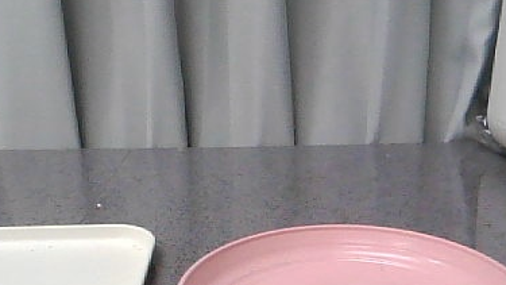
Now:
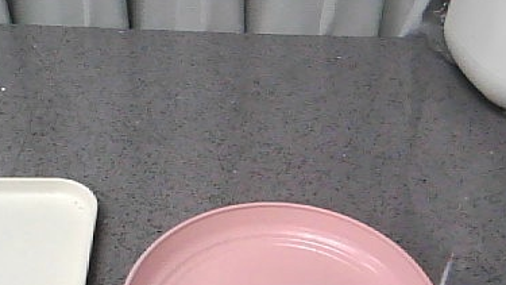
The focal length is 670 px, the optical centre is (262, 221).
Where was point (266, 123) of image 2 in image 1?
[320, 195]
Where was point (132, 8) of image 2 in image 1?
[191, 130]
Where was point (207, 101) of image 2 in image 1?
[261, 185]
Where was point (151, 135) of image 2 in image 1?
[208, 206]
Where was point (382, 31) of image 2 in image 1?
[427, 138]
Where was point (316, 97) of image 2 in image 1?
[368, 179]
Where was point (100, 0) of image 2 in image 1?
[161, 122]
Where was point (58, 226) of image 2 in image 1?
[116, 259]
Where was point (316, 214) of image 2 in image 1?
[377, 232]
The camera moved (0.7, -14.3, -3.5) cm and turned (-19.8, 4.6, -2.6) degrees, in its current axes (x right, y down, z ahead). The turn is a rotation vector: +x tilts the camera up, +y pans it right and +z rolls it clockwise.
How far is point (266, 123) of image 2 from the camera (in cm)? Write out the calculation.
Same point in image 1: (320, 195)
Lens distortion: small
Corrected for the turn = (320, 195) rotated by (19.8, -4.6, 2.6) degrees = (275, -48)
Parallax in y = -48 - 123 = -171 px
Pixels from centre = -48 - 221 = -269 px
Depth = (focal length × move down - pixels from centre × move ahead) / parallax = (670 × (-14.3) - (-269) × (-3.5)) / (-171) = (-9581 - 941.5) / (-171) = -10522.5 / (-171) = 61.5 cm
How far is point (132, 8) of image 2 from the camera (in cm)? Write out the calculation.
Same point in image 1: (191, 130)
Lens distortion: small
Corrected for the turn = (191, 130) rotated by (19.8, -4.6, 2.6) degrees = (134, -136)
Parallax in y = -136 - 8 = -144 px
Pixels from centre = -136 - 221 = -357 px
Depth = (focal length × move down - pixels from centre × move ahead) / parallax = (670 × (-14.3) - (-357) × (-3.5)) / (-144) = (-9581 - 1249.5) / (-144) = -10830.5 / (-144) = 75.2 cm
